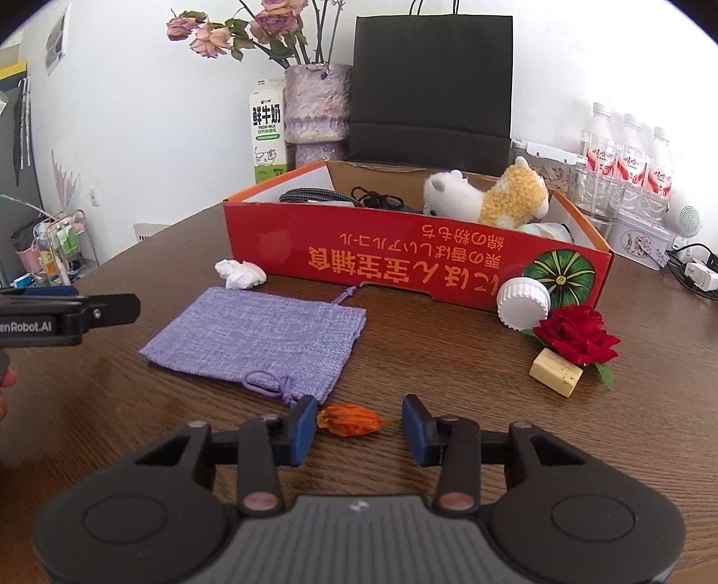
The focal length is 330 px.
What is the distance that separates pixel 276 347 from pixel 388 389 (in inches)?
3.04

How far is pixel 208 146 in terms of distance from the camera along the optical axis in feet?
2.40

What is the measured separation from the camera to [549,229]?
25.5cm

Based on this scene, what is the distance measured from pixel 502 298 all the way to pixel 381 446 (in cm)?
13.4

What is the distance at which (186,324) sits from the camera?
0.748 feet

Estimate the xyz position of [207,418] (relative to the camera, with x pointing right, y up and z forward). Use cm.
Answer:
(-8.7, -5.3, 17.0)

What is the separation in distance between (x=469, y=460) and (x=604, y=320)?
0.26 metres

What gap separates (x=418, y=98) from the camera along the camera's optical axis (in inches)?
16.28

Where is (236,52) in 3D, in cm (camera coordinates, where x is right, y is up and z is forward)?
(-21.6, 47.2, 40.4)

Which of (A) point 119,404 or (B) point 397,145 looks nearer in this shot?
(A) point 119,404

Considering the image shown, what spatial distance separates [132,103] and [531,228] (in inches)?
48.27

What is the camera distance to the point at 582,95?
0.37 m

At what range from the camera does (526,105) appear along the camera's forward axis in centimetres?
42.9

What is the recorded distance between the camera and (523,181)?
11.12 inches

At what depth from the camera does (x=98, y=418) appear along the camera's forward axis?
0.16m

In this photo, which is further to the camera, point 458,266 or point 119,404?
point 458,266

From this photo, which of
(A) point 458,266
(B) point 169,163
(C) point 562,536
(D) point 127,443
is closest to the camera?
(C) point 562,536

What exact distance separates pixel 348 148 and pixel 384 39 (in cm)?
21.6

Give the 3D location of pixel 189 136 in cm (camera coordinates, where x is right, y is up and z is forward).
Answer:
(-47.8, 52.4, 73.4)

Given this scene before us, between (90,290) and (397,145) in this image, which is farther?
(397,145)

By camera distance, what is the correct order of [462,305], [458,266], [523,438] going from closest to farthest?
[523,438], [458,266], [462,305]

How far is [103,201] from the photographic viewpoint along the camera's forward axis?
3.515ft

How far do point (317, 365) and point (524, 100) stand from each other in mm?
560
